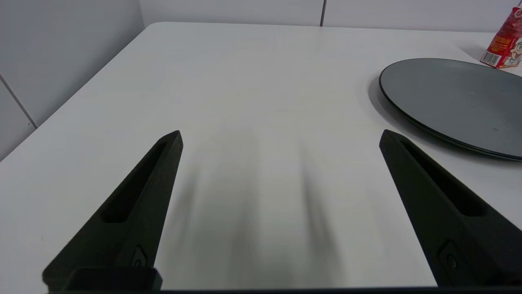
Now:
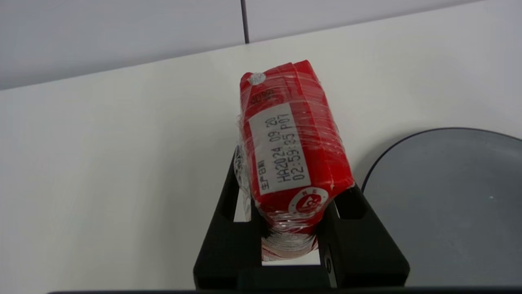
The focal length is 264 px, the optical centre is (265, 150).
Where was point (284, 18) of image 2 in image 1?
[348, 13]
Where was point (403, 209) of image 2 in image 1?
[411, 85]
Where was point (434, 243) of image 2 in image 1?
[429, 100]
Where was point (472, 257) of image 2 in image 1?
[453, 109]
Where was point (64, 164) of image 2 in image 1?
[203, 47]
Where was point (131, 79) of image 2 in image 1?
[245, 28]
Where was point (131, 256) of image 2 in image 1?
[239, 78]
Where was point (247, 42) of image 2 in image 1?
[321, 25]
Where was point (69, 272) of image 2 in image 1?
[204, 77]
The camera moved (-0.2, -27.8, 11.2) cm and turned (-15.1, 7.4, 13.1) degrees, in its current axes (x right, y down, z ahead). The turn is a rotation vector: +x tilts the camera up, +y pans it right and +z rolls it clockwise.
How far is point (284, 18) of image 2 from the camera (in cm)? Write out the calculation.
Same point in image 1: (348, 13)
Lens distortion: small
Corrected for the turn = (348, 13) rotated by (15.1, -7.4, -13.1) degrees = (278, -101)
Shift in y = -101 - 18 = -119 px
Pixels from centre = -101 - 150 = -251 px
Depth = (focal length * move down - pixels from centre * move ahead) / shift = (264 * (-27.8) - (-251) * 11.2) / (-119) = (-7339.2 - (-2811.2)) / (-119) = -4528 / (-119) = 38.1 cm
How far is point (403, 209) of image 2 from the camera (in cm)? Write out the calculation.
Same point in image 1: (411, 85)
Lens distortion: small
Corrected for the turn = (411, 85) rotated by (15.1, -7.4, -13.1) degrees = (357, -20)
Shift in y = -20 - 209 = -229 px
Pixels from centre = -20 - 150 = -170 px
Depth = (focal length * move down - pixels from centre * move ahead) / shift = (264 * (-27.8) - (-170) * 11.2) / (-229) = (-7339.2 - (-1904)) / (-229) = -5435.2 / (-229) = 23.7 cm
